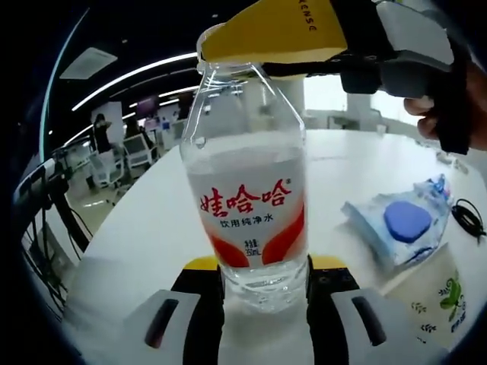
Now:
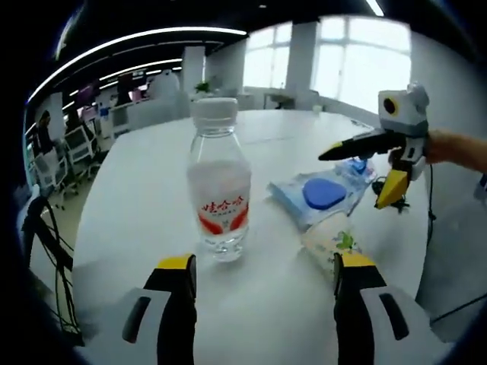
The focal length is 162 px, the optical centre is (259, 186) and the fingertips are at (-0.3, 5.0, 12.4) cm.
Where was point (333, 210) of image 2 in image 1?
[422, 244]
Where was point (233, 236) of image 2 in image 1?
[276, 274]
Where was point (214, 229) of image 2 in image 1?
[230, 256]
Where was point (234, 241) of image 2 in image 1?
[280, 283]
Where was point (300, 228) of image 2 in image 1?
[385, 271]
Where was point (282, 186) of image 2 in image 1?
[361, 209]
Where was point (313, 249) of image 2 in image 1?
[409, 310]
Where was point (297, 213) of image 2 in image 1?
[382, 247]
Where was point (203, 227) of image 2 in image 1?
[215, 251]
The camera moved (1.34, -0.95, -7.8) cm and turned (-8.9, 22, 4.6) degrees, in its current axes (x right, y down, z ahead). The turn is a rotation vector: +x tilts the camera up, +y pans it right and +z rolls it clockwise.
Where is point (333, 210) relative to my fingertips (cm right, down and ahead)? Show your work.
In image 1: (422, 244)
Lens distortion: too large to triangulate
Estimated depth: about 26.6 cm
Right of the camera: about 13.4 cm
Down from the camera: about 4.2 cm
Offset = (right, down, depth) - fingertips = (13.4, 4.2, 26.6) - (-0.3, 5.0, 12.4) = (13.7, -0.8, 14.2) cm
Is that point where the fingertips would close? no
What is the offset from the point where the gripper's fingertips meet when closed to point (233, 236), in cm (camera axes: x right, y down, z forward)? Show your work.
In image 1: (276, 274)
Lens distortion: too large to triangulate
Estimated depth: about 15.2 cm
Right of the camera = (x - centre x) * depth / focal length = (233 - 259) * 15.2 / 162 = -2.4 cm
Down from the camera = (y - centre y) * depth / focal length = (236 - 186) * 15.2 / 162 = 4.7 cm
Offset = (right, down, depth) - fingertips = (-2.4, 4.7, 15.2) - (-0.3, 5.0, 12.4) = (-2.1, -0.3, 2.8) cm
Is that point where the fingertips would close? no
